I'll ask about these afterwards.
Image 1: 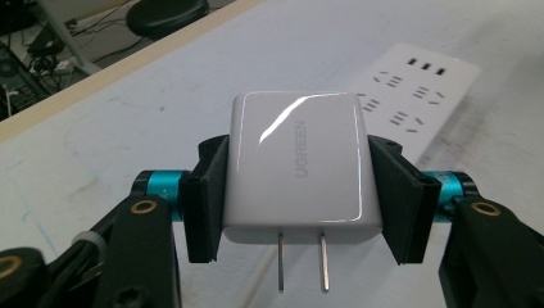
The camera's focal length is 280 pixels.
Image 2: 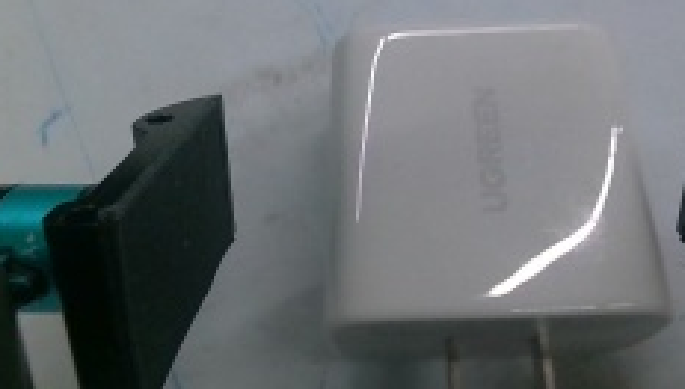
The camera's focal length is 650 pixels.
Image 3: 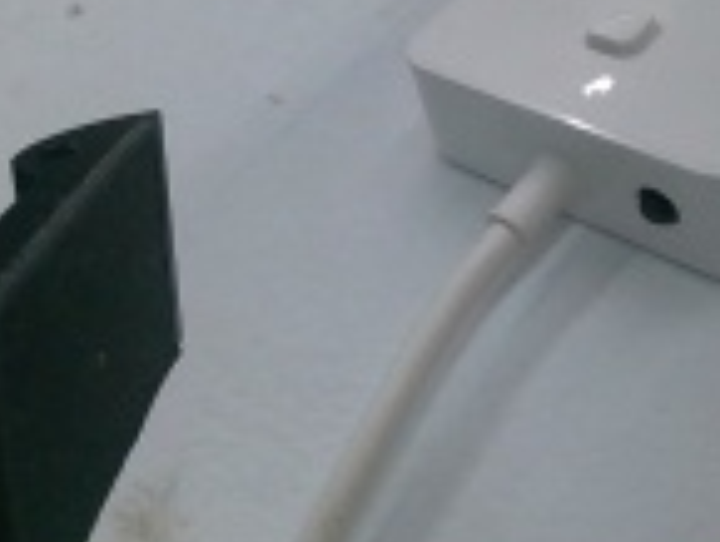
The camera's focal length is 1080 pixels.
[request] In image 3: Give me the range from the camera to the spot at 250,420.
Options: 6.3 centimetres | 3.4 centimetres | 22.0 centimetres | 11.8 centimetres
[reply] 22.0 centimetres
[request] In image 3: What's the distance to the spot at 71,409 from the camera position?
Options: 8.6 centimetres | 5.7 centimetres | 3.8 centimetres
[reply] 8.6 centimetres
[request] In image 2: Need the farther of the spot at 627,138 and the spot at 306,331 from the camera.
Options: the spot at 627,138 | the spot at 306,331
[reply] the spot at 306,331
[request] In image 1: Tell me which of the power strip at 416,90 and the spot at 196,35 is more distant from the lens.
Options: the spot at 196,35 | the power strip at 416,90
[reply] the spot at 196,35
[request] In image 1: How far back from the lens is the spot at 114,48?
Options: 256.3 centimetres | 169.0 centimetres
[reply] 169.0 centimetres
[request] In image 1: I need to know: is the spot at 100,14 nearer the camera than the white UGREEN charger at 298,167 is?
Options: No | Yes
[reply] No
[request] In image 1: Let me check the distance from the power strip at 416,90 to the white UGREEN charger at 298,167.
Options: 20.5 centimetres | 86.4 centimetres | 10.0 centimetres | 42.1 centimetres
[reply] 20.5 centimetres
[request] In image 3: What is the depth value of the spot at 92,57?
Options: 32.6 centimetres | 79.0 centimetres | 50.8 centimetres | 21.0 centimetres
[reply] 32.6 centimetres
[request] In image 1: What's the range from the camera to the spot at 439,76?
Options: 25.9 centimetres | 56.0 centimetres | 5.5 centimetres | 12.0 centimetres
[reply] 25.9 centimetres
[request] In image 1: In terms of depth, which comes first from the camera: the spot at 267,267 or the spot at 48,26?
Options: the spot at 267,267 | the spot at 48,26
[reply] the spot at 267,267
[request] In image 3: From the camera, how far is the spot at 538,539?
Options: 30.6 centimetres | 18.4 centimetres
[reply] 18.4 centimetres
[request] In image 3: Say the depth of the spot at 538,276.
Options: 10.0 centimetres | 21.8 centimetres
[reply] 21.8 centimetres
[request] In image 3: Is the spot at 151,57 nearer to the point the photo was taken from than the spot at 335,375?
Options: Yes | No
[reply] No
